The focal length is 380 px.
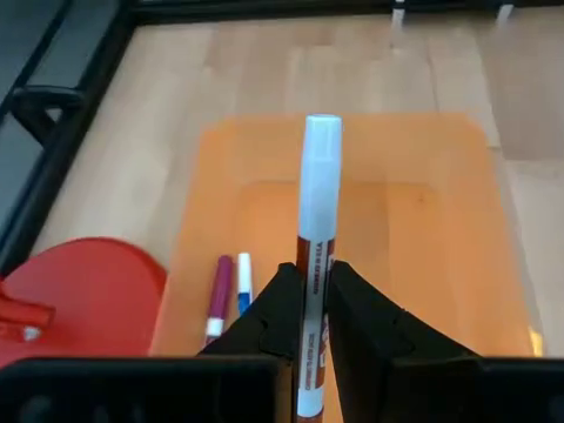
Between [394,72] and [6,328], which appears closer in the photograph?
[6,328]

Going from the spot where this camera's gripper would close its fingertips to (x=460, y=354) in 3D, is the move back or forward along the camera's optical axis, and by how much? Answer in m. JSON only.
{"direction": "back", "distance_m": 0.051}

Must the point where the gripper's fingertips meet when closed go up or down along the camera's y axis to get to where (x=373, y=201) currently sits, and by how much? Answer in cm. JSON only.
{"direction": "up", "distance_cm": 2.8}

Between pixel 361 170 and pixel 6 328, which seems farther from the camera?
pixel 361 170

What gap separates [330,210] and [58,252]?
0.258 meters

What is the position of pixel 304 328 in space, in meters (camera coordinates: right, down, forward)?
(0.006, 0.030, 0.098)

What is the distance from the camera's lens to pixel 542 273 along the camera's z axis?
0.254m

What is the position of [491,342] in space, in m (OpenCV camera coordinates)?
(0.124, 0.077, 0.222)

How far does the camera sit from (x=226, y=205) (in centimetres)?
29.8

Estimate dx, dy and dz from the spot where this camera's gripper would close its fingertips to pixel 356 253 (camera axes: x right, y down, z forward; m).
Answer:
(0.045, 0.010, 0.167)

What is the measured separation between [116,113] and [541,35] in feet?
1.412

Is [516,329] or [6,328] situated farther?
[6,328]

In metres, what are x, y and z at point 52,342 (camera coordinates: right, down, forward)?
(-0.149, 0.085, 0.243)

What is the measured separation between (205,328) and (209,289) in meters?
0.027

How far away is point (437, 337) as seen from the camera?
6.4 cm

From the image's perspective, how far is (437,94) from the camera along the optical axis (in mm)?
350

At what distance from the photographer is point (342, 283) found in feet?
0.292

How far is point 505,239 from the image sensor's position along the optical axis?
0.661 ft

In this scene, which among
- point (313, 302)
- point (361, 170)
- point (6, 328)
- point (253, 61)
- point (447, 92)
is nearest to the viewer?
point (313, 302)

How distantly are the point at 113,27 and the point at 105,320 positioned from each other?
14.02 inches

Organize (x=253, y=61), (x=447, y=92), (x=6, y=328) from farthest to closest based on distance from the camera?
(x=253, y=61)
(x=447, y=92)
(x=6, y=328)

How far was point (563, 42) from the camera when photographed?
14.35 inches

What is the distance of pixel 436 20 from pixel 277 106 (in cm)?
20.0

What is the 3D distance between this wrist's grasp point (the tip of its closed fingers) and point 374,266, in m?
0.171

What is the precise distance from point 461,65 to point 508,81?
0.045 meters

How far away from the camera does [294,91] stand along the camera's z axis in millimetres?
375

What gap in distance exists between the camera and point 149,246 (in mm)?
302
